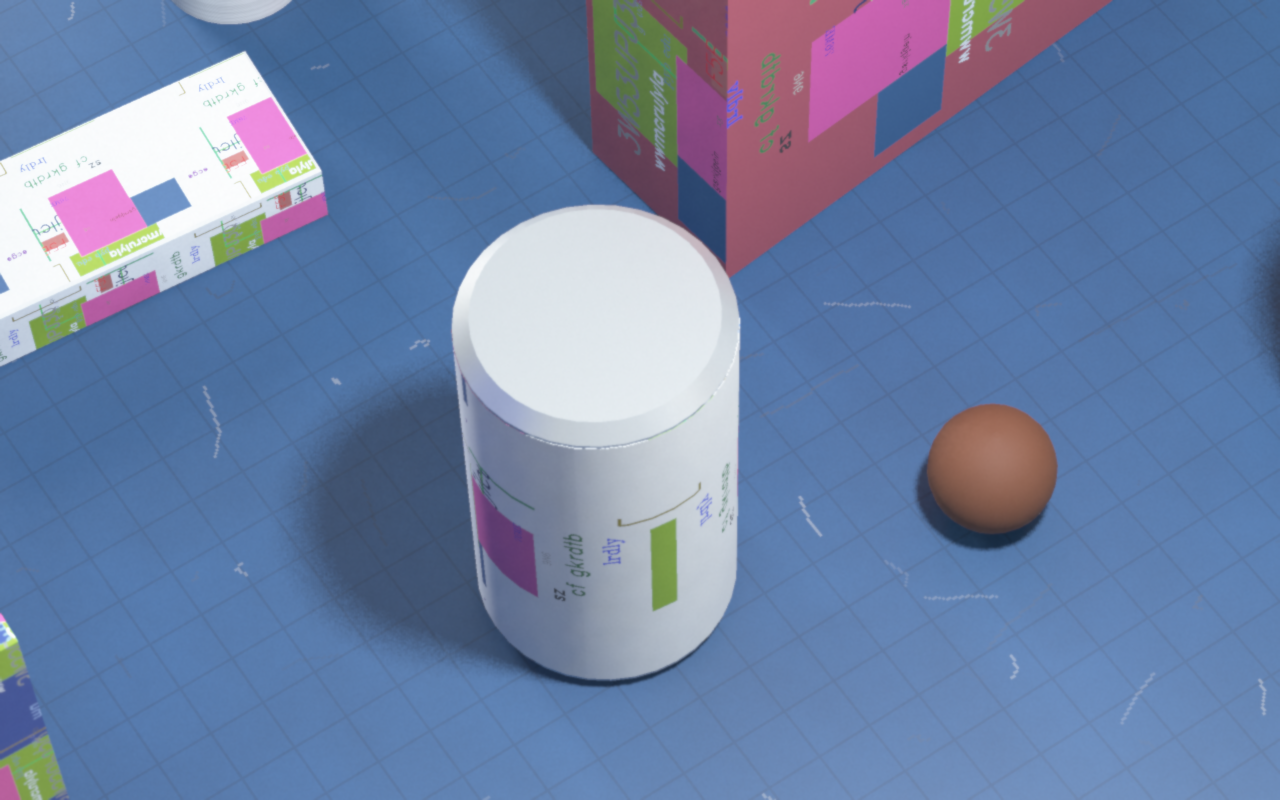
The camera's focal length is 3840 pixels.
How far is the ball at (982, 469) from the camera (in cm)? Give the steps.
True span ~ 3.3 cm
Endpoints: (927, 469), (1057, 469)
Span in the image = 1057 - 927 = 130 px
Depth = focal length * true span / span in the image = 3840 * 3.3 / 130 = 97.5 cm
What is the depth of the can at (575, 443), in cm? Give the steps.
True span ~ 6.4 cm
Endpoints: (463, 443), (737, 443)
Span in the image = 737 - 463 = 274 px
Depth = focal length * true span / span in the image = 3840 * 6.4 / 274 = 89.7 cm
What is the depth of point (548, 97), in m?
1.06
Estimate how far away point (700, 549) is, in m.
0.93
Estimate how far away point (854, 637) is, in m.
0.97
